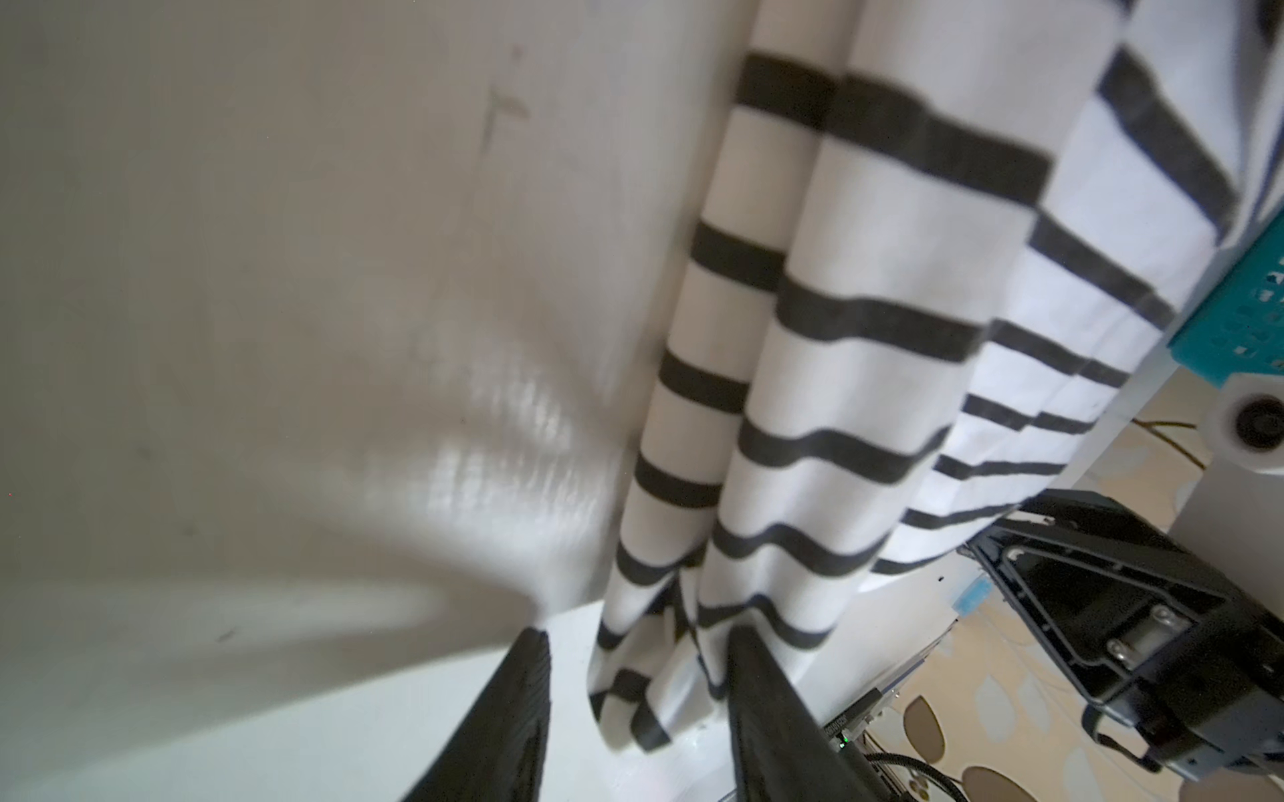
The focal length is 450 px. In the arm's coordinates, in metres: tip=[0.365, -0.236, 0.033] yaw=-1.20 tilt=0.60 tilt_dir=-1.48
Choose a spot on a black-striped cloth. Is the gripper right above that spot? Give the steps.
Black-striped cloth: pixel (987, 171)
Where the gripper would land: (640, 651)
Offset right in the image ≈ 0.040 m
Offset up in the image ≈ 0.085 m
Image right, in the arm's axes = (cos(yaw), sin(yaw)) = (cos(-1.20), sin(-1.20)) = (0.362, -0.932)
Image up, in the arm's axes = (-sin(yaw), cos(yaw)) = (0.932, 0.362)
Move = offset right × image right + offset up × image up = 0.040 × (0.362, -0.932) + 0.085 × (0.932, 0.362) = (0.094, -0.007) m
Goal = tip + move = (0.365, -0.236) + (0.094, -0.007) = (0.459, -0.243) m
Length of the move = √(0.094² + (-0.007)²) = 0.094 m
Lined up (within 0.02 m)? 0.094 ≥ 0.02, so no
